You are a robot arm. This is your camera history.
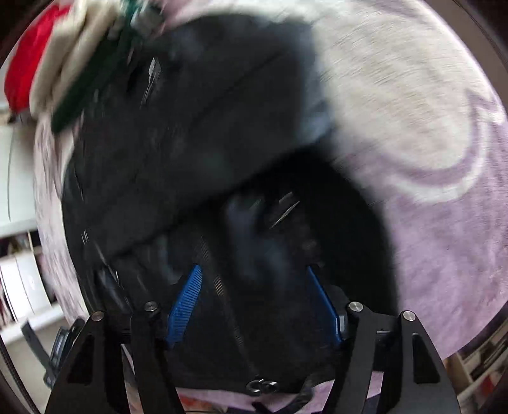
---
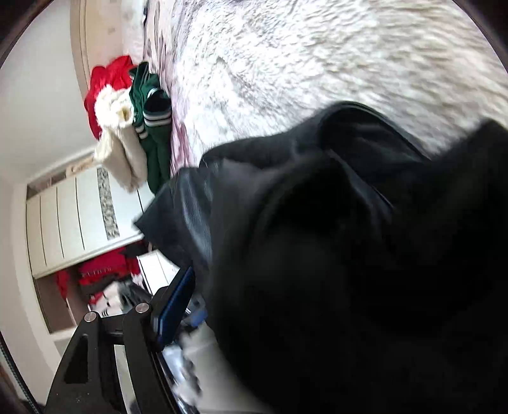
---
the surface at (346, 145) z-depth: 3.5 inches
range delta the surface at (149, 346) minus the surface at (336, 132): -1.4 inches
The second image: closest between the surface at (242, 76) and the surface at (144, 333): The surface at (144, 333)
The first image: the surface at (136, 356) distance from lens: 1.7 inches
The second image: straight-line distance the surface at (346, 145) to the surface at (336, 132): 0.4 inches
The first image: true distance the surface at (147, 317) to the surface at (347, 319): 3.3 inches
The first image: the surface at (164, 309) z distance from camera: 2.9 inches
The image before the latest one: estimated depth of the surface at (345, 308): 2.8 inches
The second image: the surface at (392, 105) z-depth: 2.7 inches
